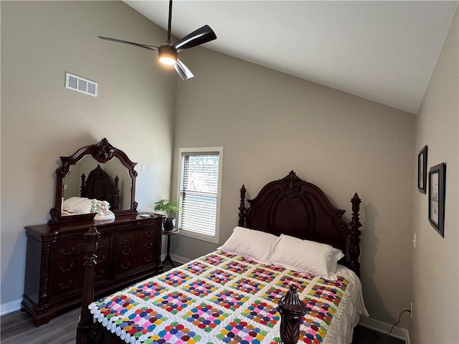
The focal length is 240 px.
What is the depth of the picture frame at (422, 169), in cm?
182.0
